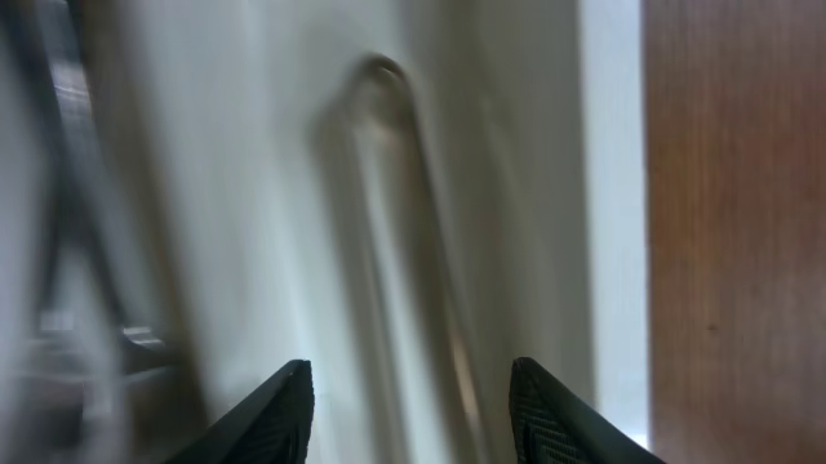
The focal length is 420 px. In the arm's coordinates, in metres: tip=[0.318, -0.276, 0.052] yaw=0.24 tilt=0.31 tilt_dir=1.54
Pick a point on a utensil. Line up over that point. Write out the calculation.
Utensil: pixel (402, 232)
Where the gripper would land: (397, 297)
Gap right in the picture ≈ 0.002 m
Gap up in the picture ≈ 0.024 m
Picture right, in the arm's axes = (cos(yaw), sin(yaw)) = (cos(0.24), sin(0.24)) = (0.971, 0.238)
Picture up, in the arm's axes = (-sin(yaw), cos(yaw)) = (-0.238, 0.971)
Move = gap right × picture right + gap up × picture up = 0.002 × (0.971, 0.238) + 0.024 × (-0.238, 0.971) = (-0.004, 0.024) m
Target = tip + move = (0.318, -0.276) + (-0.004, 0.024) = (0.314, -0.252) m
Length of the move = √((-0.004)² + 0.024²) = 0.024 m
Lined up already (within 0.02 m)? 0.024 ≥ 0.02, so no
